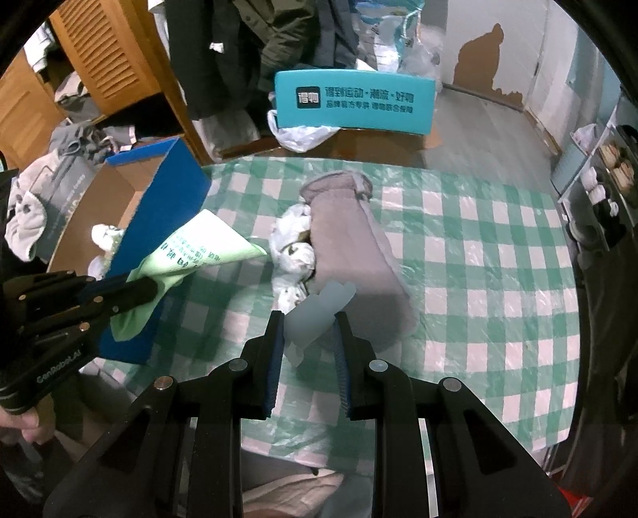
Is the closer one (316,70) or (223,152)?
(316,70)

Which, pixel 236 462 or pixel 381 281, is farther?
pixel 381 281

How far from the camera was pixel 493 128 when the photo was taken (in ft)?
2.994

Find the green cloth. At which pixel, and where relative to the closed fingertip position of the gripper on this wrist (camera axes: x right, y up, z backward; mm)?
(199, 247), offset (-70, 43, -16)

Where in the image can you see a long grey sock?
[351,247]

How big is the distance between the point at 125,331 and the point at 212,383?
137 millimetres

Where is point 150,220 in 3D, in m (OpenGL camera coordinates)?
(-0.198, 0.046, -0.260)

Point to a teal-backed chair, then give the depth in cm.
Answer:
[355,100], 43.5 cm

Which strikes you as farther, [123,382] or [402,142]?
[402,142]

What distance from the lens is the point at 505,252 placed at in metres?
0.269

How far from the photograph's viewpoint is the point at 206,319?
0.914 ft

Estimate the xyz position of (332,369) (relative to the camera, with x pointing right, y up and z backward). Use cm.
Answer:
(2.6, -12.2, -24.8)

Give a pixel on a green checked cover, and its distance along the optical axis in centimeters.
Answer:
(479, 259), 27.7 centimeters

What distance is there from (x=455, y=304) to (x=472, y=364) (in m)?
0.080

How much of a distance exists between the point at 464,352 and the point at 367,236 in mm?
184

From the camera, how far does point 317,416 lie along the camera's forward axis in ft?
0.716

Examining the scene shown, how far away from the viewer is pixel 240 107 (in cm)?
54.9

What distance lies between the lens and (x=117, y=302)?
0.399ft

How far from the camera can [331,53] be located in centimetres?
39.8

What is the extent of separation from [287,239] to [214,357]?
0.541 ft

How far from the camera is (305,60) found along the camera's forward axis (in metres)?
0.417
